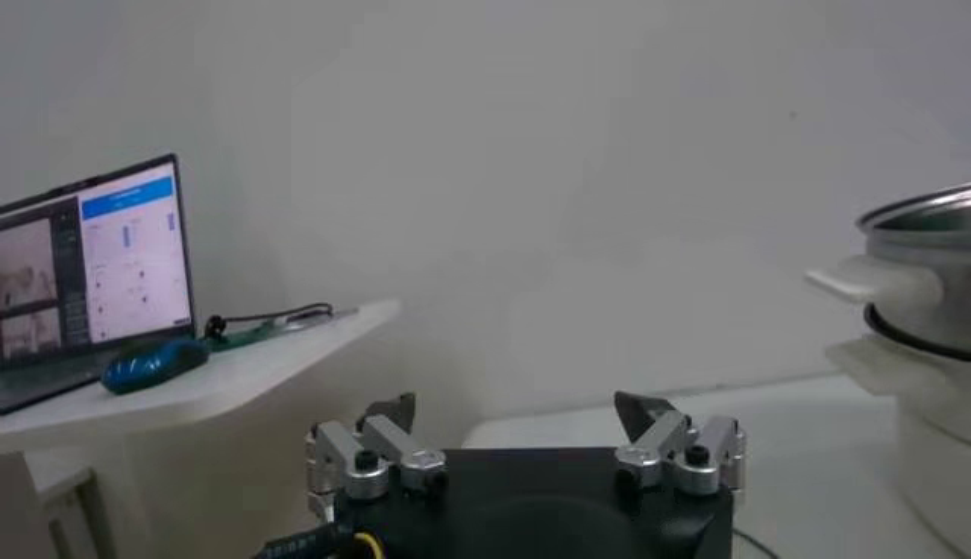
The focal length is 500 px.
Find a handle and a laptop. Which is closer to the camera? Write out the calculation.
Handle: pixel (865, 280), depth ≈ 31.5 cm
Laptop: pixel (96, 284), depth ≈ 69.8 cm
Compare the depths: 31.5 < 69.8
Answer: handle
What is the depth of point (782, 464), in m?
0.47
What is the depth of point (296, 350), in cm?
45.1
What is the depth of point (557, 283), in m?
0.69
